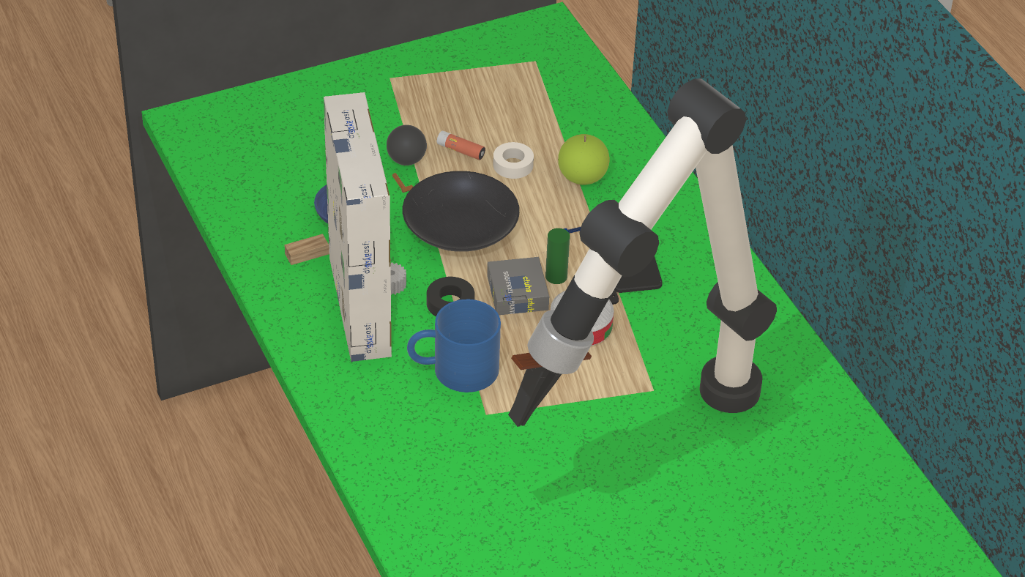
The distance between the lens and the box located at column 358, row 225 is 2.89 m.
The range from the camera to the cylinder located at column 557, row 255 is 3.14 m.
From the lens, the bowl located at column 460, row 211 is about 3.27 m away.
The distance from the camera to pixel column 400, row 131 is 3.31 m.
